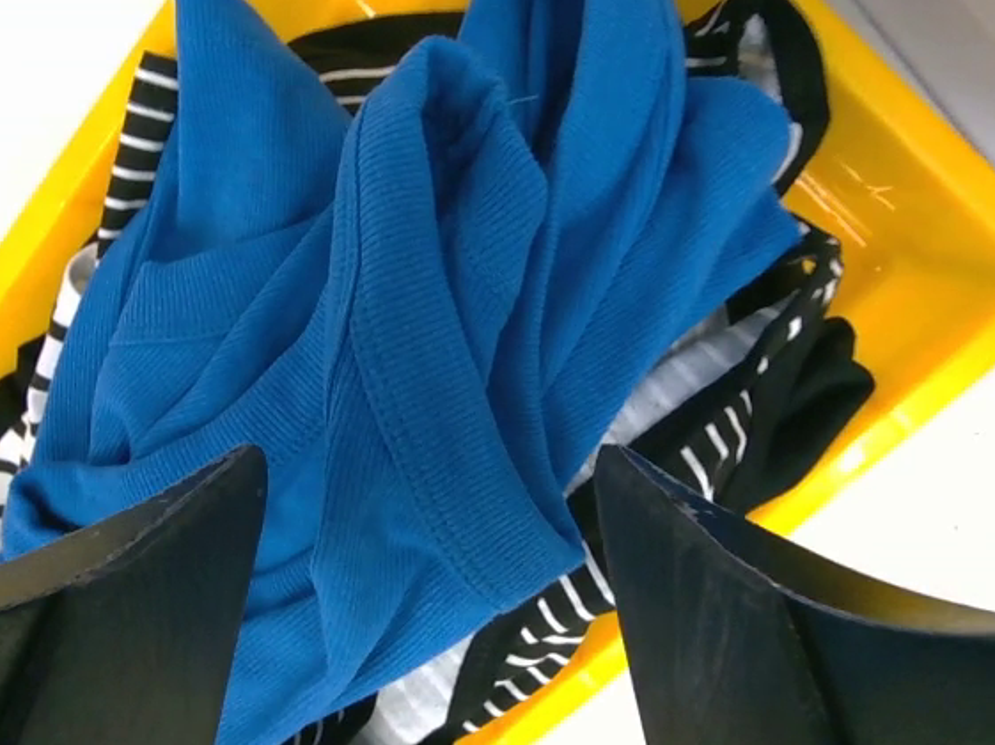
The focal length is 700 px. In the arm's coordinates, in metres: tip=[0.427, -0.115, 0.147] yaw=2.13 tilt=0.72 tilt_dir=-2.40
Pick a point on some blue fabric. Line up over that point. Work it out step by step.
Blue fabric: at (417, 300)
Going straight down, the gripper lands at: (429, 454)
Offset right in the picture: about -0.003 m
Offset up in the picture: about 0.033 m
Picture right, in the arm's axes = (cos(yaw), sin(yaw)) = (cos(2.13), sin(2.13)) = (-0.531, 0.848)
Picture up, in the arm's axes = (-sin(yaw), cos(yaw)) = (-0.848, -0.531)
Move = offset right * picture right + offset up * picture up = -0.003 * (-0.531, 0.848) + 0.033 * (-0.848, -0.531) = (-0.026, -0.020) m
Goal = tip + move = (0.427, -0.115) + (-0.026, -0.020) = (0.401, -0.135) m
Distance to move = sqrt((-0.026)^2 + (-0.020)^2) = 0.033 m
Lined up already (within 0.02 m)? 0.033 >= 0.02, so no
